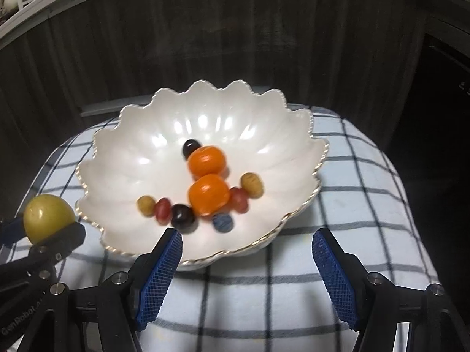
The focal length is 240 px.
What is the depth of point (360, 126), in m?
0.664
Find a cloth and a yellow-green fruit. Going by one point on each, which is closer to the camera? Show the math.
Cloth: at (247, 327), depth ≈ 17.0 cm
Yellow-green fruit: at (251, 183), depth ≈ 25.4 cm
Comparison: 17.0 < 25.4
Closer to the camera: cloth
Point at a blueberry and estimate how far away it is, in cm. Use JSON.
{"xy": [221, 221], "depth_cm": 23.2}
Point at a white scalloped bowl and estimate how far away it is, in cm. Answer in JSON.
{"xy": [137, 159], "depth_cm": 30.6}
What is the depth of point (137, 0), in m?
0.391
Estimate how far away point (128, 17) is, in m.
0.417
